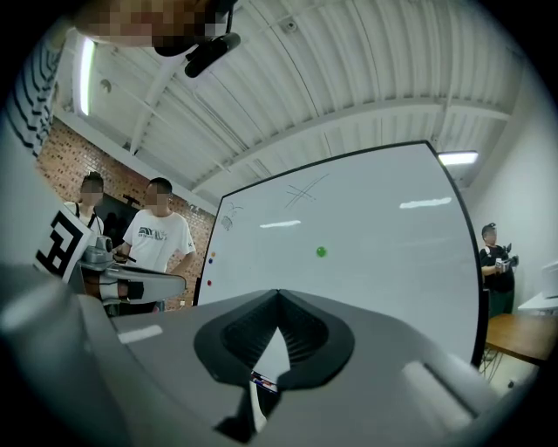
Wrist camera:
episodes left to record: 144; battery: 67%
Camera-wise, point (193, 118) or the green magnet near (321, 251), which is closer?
green magnet near (321, 251)
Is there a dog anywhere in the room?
No, there is no dog in view.
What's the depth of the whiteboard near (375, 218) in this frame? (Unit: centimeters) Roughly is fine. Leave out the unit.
37
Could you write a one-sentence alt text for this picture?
Fisheye view past a grey gripper toward a large whiteboard, with people standing on both sides of the room.
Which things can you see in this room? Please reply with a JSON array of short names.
["whiteboard", "green round dot", "people", "brick wall", "ceiling lights", "wooden table", "camera", "black-and-white square marker", "gripper"]
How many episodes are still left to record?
There are 144 episodes left to record.
